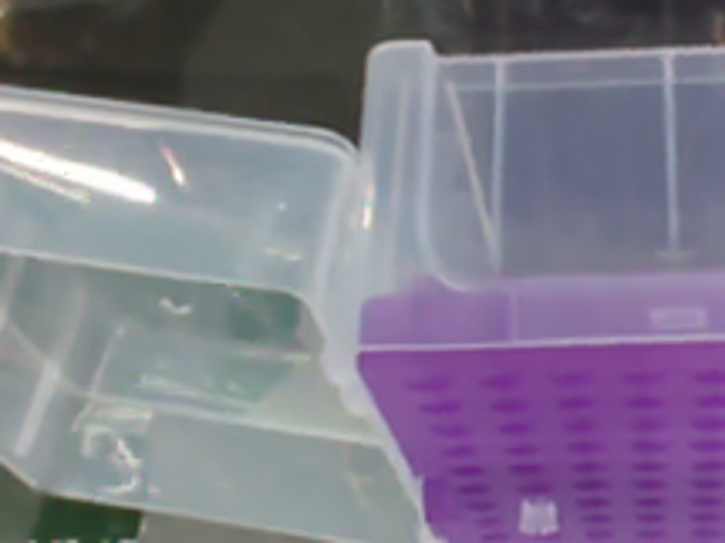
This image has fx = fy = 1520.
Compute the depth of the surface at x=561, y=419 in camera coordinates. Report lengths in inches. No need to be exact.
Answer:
approx. 8 in
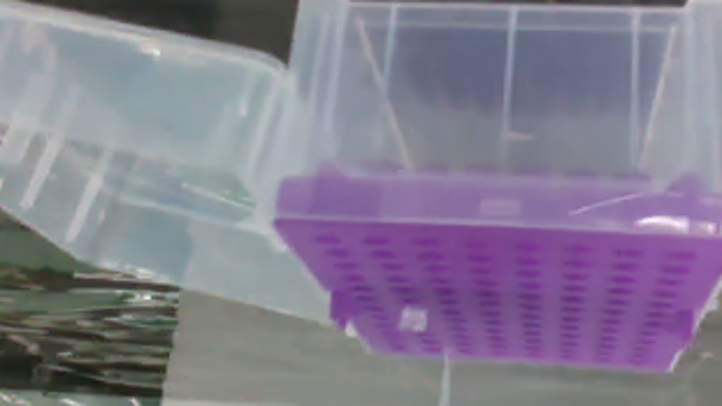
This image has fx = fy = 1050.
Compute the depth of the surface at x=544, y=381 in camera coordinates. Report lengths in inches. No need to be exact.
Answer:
approx. 23 in
